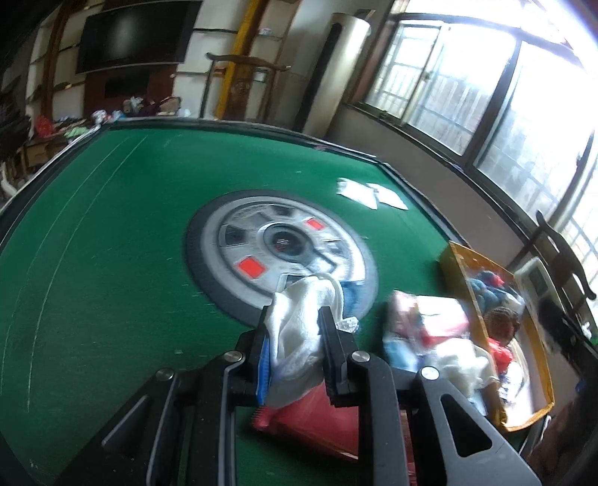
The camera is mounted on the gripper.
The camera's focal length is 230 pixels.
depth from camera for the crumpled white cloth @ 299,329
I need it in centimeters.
The crumpled white cloth @ 299,329 sits about 10.1 centimeters away.

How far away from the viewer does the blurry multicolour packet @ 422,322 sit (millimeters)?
Depth: 184 millimeters.

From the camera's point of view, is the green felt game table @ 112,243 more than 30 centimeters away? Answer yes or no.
No.

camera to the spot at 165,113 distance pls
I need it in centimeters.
It's roughly 153.8 centimeters from the lens.

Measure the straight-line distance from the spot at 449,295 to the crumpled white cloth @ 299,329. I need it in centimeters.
Around 30.1 centimeters.

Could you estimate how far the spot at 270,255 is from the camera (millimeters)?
It's 239 millimeters away.

